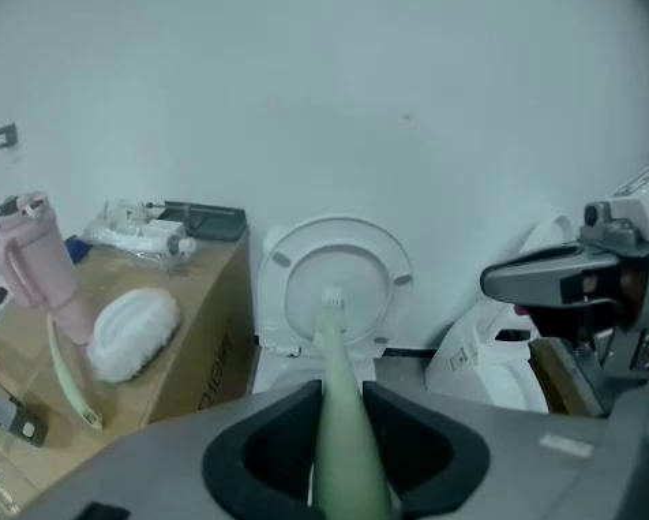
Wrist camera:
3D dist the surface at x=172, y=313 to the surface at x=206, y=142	466 millimetres
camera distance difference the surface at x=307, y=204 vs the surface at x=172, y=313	299 millimetres
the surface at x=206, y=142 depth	503 millimetres
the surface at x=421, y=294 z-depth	805 millimetres
